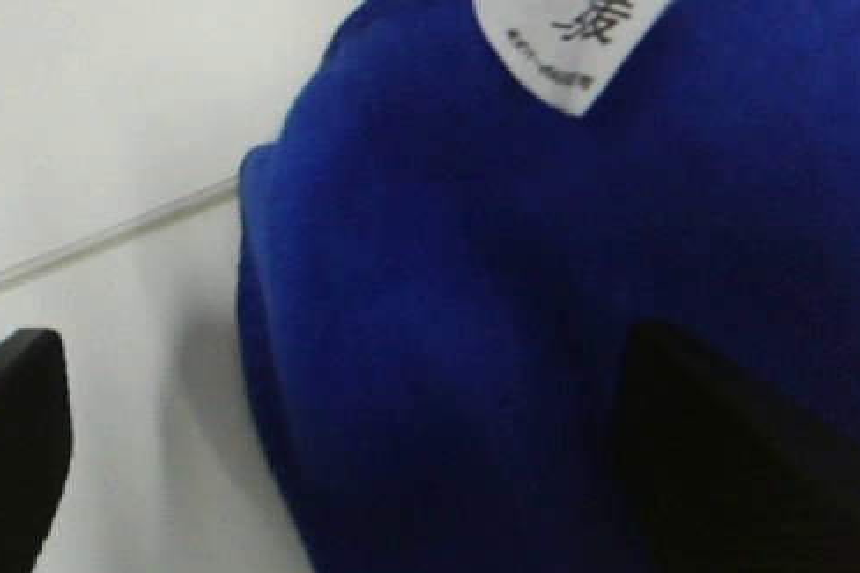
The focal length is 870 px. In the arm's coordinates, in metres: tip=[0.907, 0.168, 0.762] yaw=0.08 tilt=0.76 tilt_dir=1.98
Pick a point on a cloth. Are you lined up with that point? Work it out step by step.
Cloth: pixel (520, 339)
Going straight down, the gripper lands at: (362, 395)
Gap right in the picture ≈ 0.024 m
Gap up in the picture ≈ 0.008 m
Picture right, in the arm's axes = (cos(yaw), sin(yaw)) = (cos(0.08), sin(0.08)) = (0.997, 0.080)
Picture up, in the arm's axes = (-sin(yaw), cos(yaw)) = (-0.080, 0.997)
Move = gap right × picture right + gap up × picture up = 0.024 × (0.997, 0.080) + 0.008 × (-0.080, 0.997) = (0.023, 0.010) m
Goal = tip + move = (0.907, 0.168) + (0.023, 0.010) = (0.930, 0.178) m
Length of the move = √(0.023² + 0.010²) = 0.025 m
Lined up (within 0.02 m)? 0.025 ≥ 0.02, so no
